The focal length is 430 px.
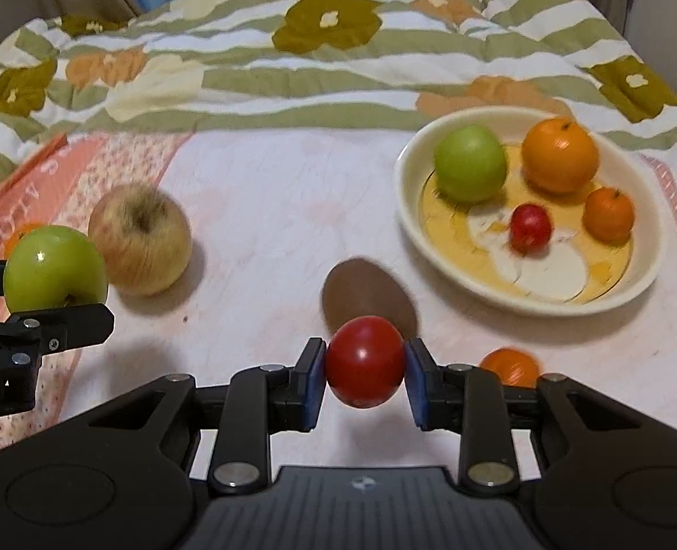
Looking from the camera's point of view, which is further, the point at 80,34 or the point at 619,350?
the point at 80,34

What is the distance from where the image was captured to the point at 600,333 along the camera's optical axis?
0.235m

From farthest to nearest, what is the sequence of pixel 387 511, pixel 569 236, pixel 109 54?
pixel 109 54 → pixel 569 236 → pixel 387 511

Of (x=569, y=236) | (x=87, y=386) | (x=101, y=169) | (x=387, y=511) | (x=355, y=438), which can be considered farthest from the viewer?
(x=101, y=169)

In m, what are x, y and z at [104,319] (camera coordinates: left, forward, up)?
(0.100, 0.166, -0.020)

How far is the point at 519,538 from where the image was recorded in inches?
1.72

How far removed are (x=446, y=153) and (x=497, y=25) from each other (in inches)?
32.19

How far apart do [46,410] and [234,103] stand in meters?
0.670

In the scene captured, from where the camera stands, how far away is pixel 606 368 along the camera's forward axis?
22.1cm

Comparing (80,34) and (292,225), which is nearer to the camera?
(292,225)

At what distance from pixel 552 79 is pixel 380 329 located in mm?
764

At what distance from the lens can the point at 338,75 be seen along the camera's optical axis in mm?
756

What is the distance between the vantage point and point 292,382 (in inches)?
4.14

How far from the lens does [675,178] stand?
0.301 meters

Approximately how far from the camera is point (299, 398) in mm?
97

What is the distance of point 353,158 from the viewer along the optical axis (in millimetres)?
348

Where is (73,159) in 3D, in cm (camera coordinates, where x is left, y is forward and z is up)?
(29.0, 39.4, 12.0)

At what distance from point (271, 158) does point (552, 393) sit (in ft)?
1.054

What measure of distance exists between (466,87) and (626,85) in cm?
36.4

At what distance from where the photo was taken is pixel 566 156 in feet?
0.880

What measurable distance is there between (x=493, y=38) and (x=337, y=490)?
91.7cm

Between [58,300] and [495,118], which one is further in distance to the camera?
[495,118]

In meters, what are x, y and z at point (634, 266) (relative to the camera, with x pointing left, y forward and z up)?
(-0.200, 0.244, 0.003)
